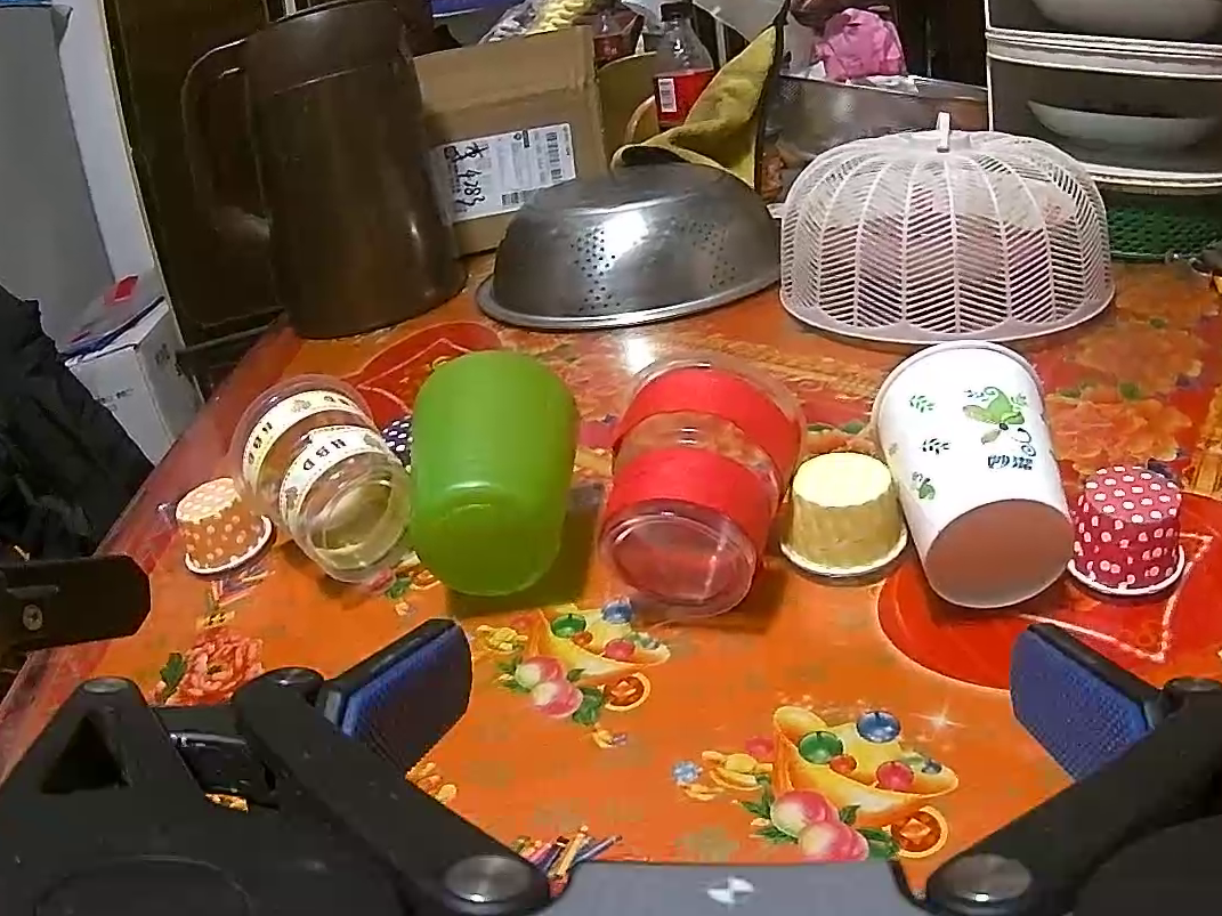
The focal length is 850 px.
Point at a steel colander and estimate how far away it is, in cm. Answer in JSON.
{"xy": [641, 244], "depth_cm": 56.9}
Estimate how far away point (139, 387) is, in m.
1.05
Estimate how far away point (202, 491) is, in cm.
35.1
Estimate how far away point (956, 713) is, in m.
0.25
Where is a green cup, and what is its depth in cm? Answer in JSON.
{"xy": [496, 420], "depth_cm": 31.1}
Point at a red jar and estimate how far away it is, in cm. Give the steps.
Location: (705, 440)
Edges: (650, 601), (737, 362)
Span in pixels = sqrt((737 - 650)**2 + (601 - 362)**2) = 254 px
Real span ~ 9.2 cm
Depth = focal length * real span / span in pixels = 850 * 9.2 / 254 = 30.8 cm
